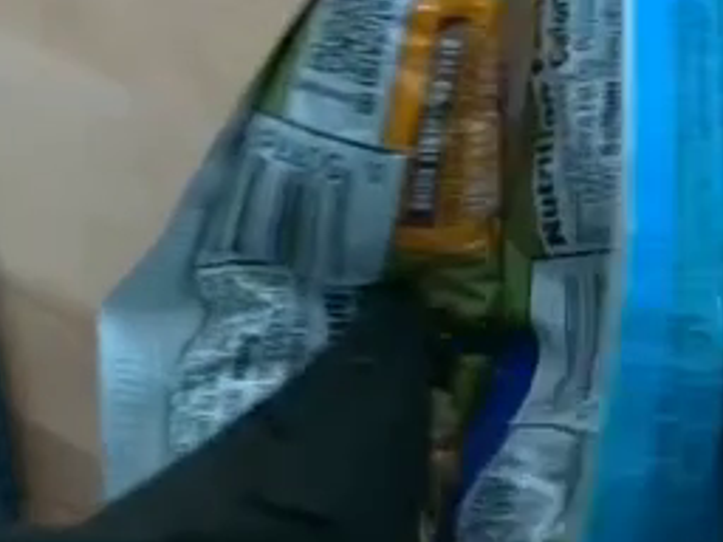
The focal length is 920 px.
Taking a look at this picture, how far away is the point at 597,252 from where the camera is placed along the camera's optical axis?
0.081 m

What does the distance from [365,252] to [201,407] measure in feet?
0.076

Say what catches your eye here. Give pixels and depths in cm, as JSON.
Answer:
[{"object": "blue-wrapped granola bar", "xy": [642, 125], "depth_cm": 7.7}]

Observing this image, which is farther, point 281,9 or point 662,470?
point 281,9

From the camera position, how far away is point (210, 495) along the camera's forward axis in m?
0.064

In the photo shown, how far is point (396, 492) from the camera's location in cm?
8.1

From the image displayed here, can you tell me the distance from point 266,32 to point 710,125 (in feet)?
0.203

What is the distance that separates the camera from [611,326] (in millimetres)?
79

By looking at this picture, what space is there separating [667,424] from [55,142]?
8.4cm

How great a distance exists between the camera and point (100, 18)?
0.124m

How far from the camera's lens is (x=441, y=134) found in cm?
8.8

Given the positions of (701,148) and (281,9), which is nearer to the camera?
(701,148)

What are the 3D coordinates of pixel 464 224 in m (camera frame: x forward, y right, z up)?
(0.089, 0.010, 0.005)

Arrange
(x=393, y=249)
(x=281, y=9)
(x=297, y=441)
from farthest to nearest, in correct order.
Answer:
(x=281, y=9) → (x=393, y=249) → (x=297, y=441)

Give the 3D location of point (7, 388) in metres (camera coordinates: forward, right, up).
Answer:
(0.119, -0.042, -0.014)

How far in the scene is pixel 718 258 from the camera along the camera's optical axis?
8.0 cm

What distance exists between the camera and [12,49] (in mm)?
126
